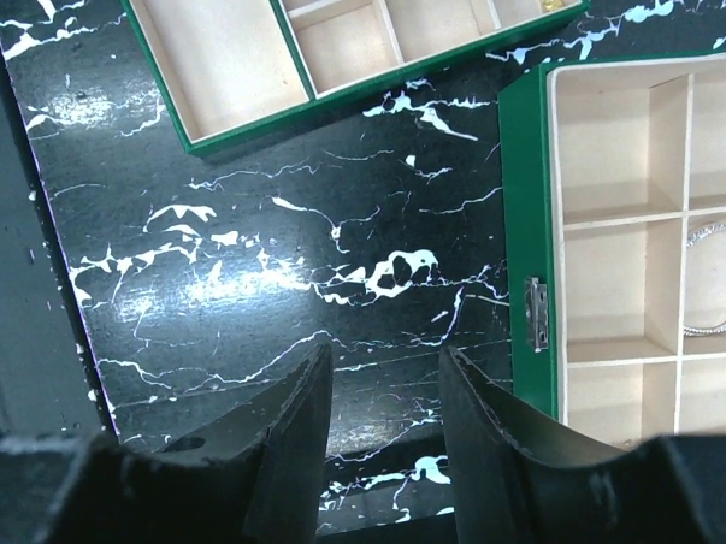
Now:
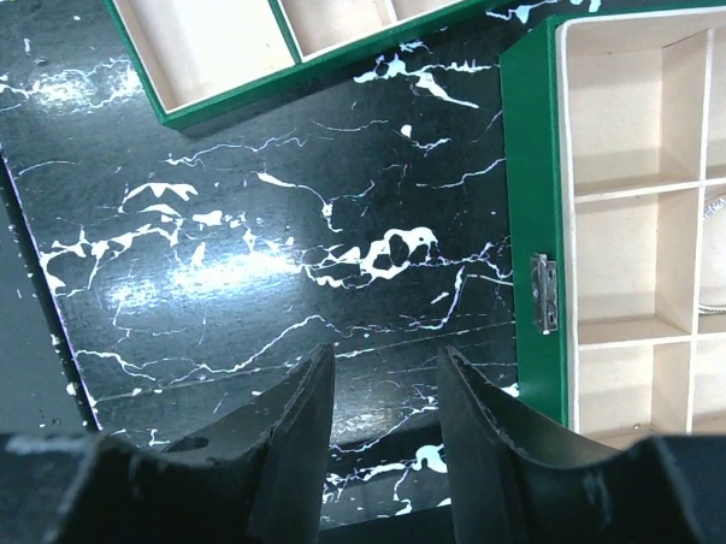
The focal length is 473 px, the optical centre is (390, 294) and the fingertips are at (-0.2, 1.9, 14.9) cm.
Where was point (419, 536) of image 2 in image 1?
[419, 541]
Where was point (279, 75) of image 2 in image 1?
[295, 110]
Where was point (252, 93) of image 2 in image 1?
[269, 126]
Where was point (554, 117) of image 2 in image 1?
[545, 152]
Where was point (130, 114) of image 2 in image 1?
[157, 143]
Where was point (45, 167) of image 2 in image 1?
[78, 190]
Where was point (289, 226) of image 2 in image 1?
[300, 247]
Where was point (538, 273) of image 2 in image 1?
[531, 295]
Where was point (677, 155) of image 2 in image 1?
[662, 187]
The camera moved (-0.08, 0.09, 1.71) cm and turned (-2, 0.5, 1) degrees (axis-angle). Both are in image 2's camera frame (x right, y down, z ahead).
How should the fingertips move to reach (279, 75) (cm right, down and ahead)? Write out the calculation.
In image 1: (295, 110)
Lens distortion: small, but the parallax is too slight for a reliable depth
Estimated depth ≈ 21.0 cm
Right of the camera = (x - centre x) * depth / focal length = (279 - 390) * 21.0 / 473 = -4.9 cm
Down from the camera = (y - centre y) * depth / focal length = (75 - 294) * 21.0 / 473 = -9.7 cm
From the fingertips = (right, down, depth) - fingertips = (-4.9, -9.7, 21.0) - (-0.2, 1.9, 14.9) = (-4.7, -11.6, 6.1) cm
If I closed now, would that point be between the fingertips? no
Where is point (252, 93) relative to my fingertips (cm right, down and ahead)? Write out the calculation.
In image 1: (269, 126)
Lens distortion: small, but the parallax is too slight for a reliable depth
Estimated depth ≈ 21.7 cm
Right of the camera = (x - centre x) * depth / focal length = (252 - 390) * 21.7 / 473 = -6.3 cm
Down from the camera = (y - centre y) * depth / focal length = (93 - 294) * 21.7 / 473 = -9.2 cm
From the fingertips = (right, down, depth) - fingertips = (-6.3, -9.2, 21.7) - (-0.2, 1.9, 14.9) = (-6.1, -11.1, 6.8) cm
If I closed now, would that point be between the fingertips? no
